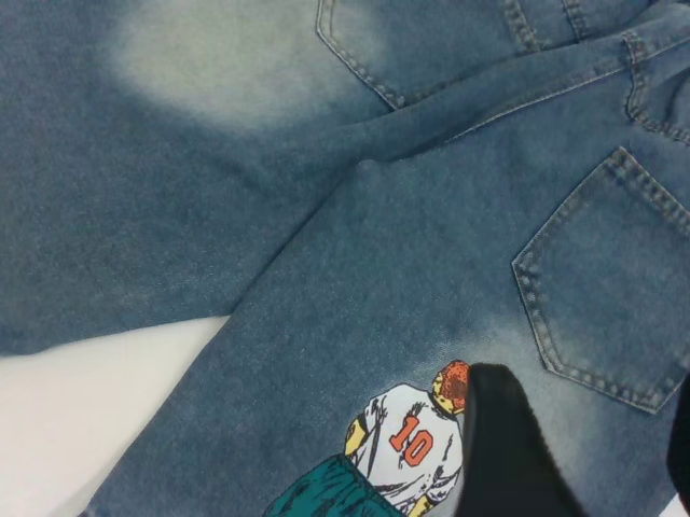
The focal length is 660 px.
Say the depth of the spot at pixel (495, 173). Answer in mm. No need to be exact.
402mm
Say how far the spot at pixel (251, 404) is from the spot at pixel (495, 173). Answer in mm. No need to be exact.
199mm
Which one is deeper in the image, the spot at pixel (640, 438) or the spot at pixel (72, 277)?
the spot at pixel (640, 438)
